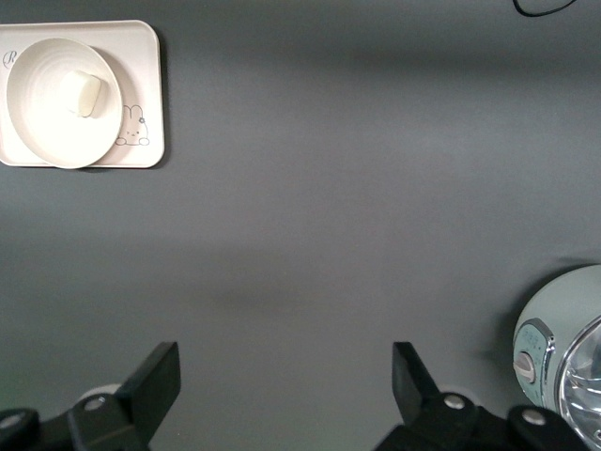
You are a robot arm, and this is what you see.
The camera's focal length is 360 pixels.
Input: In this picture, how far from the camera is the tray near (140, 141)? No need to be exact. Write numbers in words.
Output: fifty-eight centimetres
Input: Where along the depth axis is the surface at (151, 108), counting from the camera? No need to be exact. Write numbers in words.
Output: fifty-seven centimetres
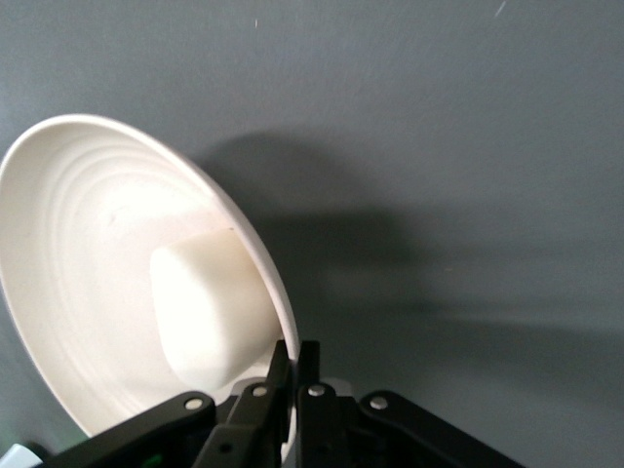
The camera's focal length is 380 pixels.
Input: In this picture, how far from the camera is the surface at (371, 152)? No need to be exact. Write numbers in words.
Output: eighteen centimetres
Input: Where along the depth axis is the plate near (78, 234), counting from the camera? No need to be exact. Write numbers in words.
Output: twenty-one centimetres
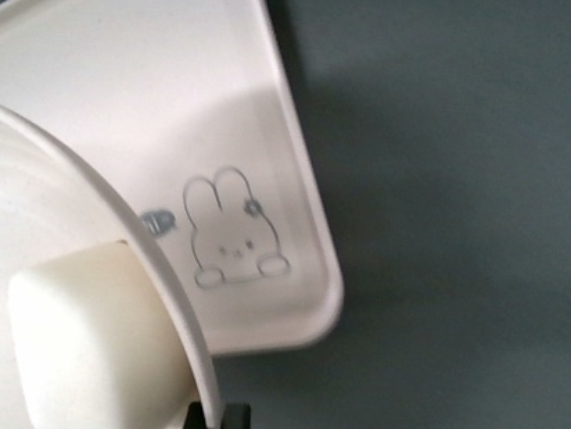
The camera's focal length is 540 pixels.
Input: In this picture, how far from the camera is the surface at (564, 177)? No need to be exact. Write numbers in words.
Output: twenty-three centimetres
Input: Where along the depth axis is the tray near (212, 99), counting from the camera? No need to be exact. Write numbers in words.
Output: twenty-seven centimetres
